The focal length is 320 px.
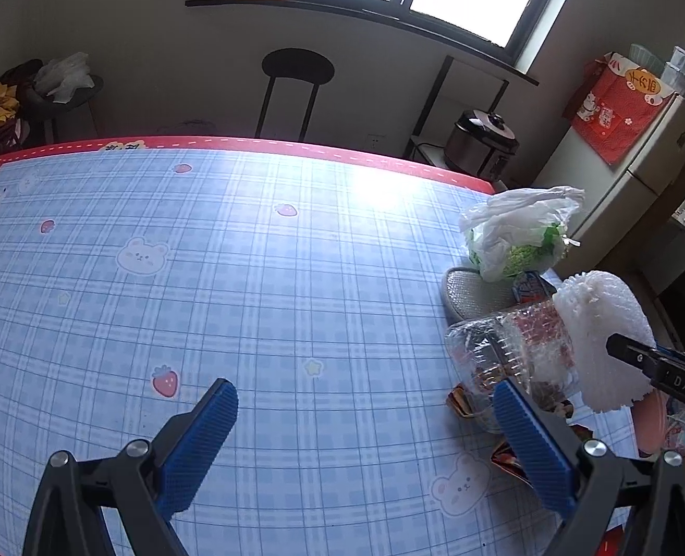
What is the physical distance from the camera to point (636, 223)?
126.1 cm

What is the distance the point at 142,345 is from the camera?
251 millimetres

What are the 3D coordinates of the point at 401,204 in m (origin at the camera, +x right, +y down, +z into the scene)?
(0.086, -0.110, 0.464)

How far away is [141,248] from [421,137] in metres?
1.40

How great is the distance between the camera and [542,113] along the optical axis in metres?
1.32

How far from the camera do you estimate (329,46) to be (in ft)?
3.22

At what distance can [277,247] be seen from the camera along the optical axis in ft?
1.18

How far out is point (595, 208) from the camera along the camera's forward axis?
117.7 centimetres

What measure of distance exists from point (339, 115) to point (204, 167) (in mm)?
1005

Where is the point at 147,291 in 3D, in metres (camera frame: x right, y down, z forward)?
(-0.200, 0.011, 0.286)

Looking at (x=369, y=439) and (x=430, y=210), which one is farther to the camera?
(x=430, y=210)

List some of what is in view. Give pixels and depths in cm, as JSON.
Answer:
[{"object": "bubble wrap", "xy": [600, 344], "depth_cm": 19.1}, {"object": "blue checked tablecloth", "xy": [210, 271], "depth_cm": 31.9}]

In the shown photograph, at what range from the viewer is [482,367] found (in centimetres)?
25.0

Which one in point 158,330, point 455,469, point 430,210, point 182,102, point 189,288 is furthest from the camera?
point 182,102

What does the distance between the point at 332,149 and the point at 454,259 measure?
282 mm

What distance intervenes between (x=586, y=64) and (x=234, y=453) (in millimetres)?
2010

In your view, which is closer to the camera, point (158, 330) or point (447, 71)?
point (158, 330)

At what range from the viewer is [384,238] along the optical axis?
1.342 feet
